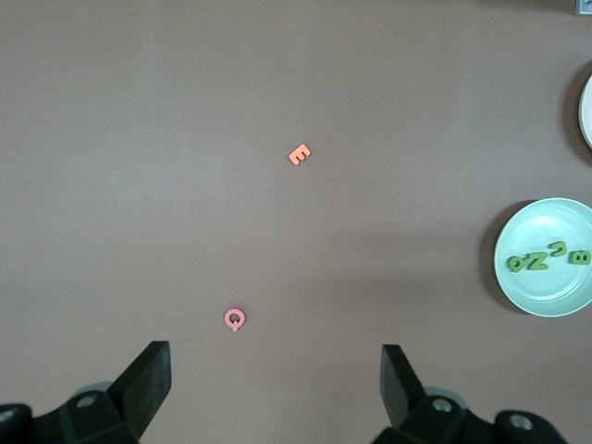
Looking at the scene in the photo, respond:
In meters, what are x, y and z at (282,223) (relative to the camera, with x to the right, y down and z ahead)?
(-0.027, -0.004, 0.594)

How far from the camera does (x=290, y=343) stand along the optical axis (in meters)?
0.61

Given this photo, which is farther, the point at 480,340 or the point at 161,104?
the point at 480,340

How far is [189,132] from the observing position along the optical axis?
0.58m

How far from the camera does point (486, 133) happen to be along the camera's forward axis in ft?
1.95

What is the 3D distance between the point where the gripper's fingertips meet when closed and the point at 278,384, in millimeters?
494

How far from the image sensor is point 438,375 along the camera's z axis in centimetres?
61.8

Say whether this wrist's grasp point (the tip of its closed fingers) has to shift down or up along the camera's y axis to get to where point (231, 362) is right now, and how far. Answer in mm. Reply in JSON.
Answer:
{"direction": "down", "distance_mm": 169}

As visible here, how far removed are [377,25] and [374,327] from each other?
1.642 ft

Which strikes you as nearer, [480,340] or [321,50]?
[321,50]

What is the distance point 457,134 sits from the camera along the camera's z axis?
23.34 inches

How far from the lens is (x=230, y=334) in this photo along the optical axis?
0.60 metres

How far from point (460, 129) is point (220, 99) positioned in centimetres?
39.7

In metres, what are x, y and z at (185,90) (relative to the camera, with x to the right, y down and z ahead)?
(-0.183, -0.219, 0.576)

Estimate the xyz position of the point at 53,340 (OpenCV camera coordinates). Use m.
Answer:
(-0.412, 0.193, 0.596)

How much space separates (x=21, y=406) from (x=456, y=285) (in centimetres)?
61.8

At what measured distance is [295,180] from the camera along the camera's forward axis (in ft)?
1.94

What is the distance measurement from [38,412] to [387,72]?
815mm

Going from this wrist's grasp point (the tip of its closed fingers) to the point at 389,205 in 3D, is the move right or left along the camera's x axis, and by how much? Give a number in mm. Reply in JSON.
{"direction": "right", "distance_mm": 162}

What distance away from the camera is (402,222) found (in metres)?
0.60

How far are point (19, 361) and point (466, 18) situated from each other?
0.93m

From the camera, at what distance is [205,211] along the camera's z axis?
58.9 centimetres

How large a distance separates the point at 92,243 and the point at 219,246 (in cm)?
20.9

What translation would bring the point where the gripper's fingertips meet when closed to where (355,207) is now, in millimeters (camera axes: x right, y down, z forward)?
(105, -93, 431)
